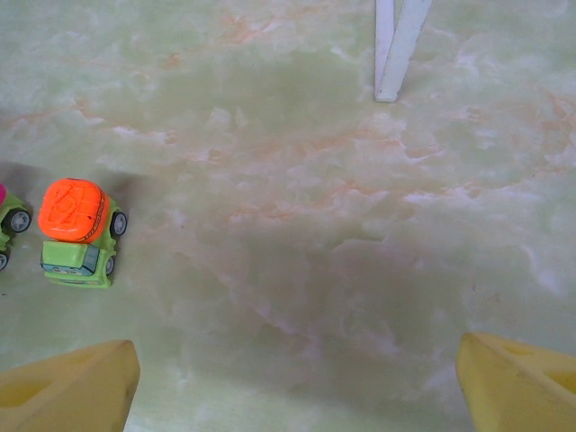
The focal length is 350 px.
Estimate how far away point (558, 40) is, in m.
0.222
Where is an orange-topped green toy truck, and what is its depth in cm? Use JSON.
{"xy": [81, 218], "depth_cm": 15.9}
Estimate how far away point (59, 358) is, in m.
0.077
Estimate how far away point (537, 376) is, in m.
0.066
